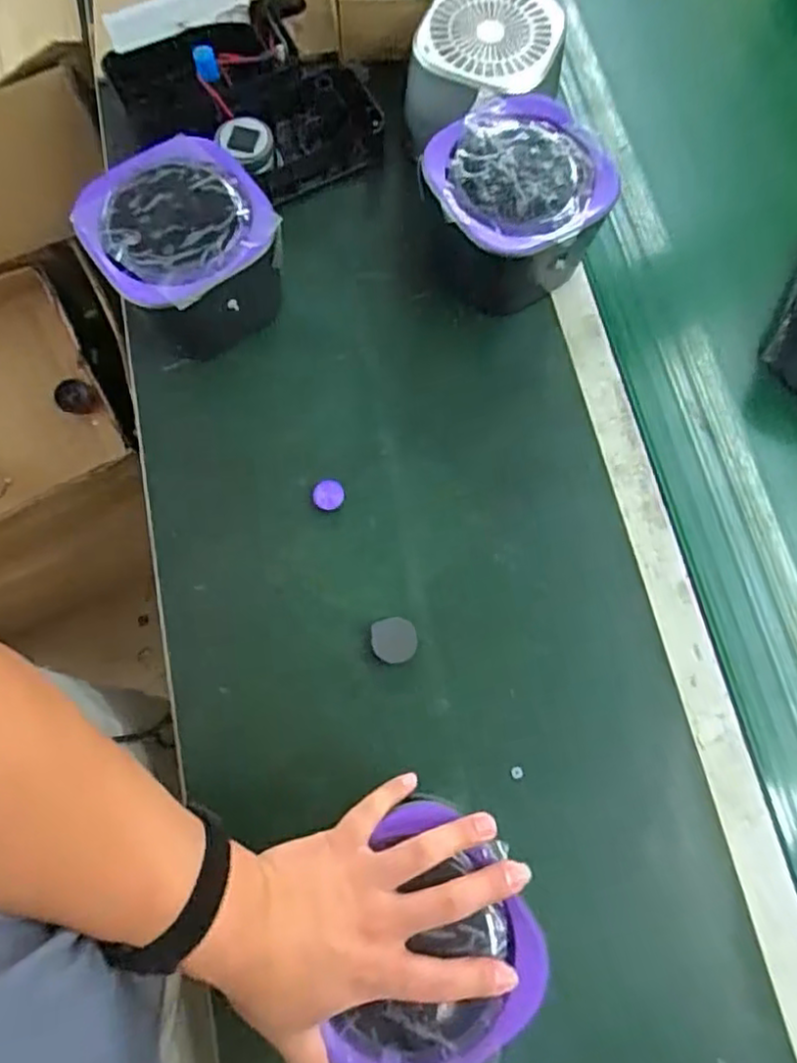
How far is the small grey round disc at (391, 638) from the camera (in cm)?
54.1
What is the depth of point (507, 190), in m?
0.547
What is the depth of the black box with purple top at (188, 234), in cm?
57.5
